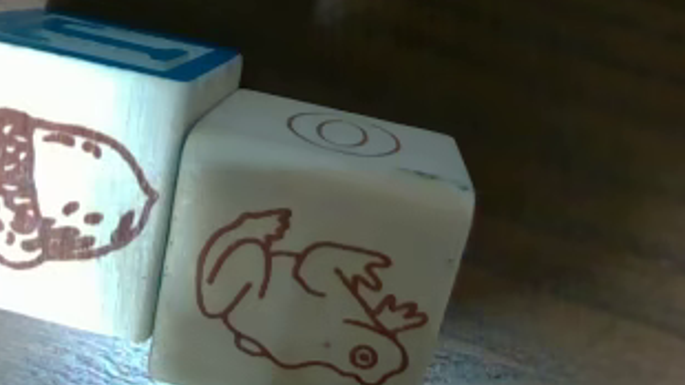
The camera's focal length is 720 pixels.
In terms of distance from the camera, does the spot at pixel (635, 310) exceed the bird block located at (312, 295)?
Yes
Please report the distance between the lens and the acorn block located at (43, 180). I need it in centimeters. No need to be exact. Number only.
7
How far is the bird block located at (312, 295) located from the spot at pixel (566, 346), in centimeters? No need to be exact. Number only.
5
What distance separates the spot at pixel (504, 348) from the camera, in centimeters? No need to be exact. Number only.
11
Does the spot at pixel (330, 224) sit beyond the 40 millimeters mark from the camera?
Yes
